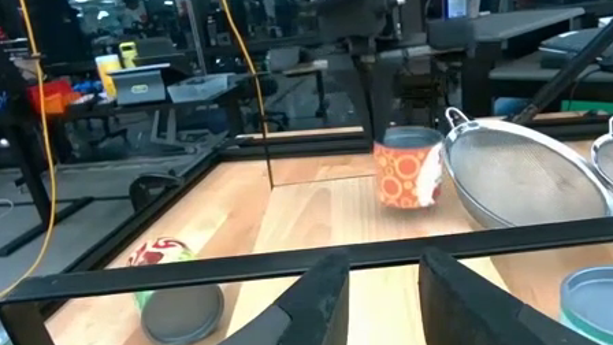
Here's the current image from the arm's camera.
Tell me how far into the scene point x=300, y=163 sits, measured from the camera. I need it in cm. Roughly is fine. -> Approximately 74 centimeters.
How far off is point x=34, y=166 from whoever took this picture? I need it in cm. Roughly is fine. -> Approximately 255 centimeters.
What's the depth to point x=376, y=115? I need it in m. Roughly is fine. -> Approximately 0.40 meters.
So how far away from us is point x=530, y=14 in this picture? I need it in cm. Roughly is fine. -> Approximately 122 centimeters.
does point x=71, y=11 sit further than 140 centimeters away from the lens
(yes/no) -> Yes.
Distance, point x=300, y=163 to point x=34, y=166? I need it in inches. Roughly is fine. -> Approximately 92 inches.
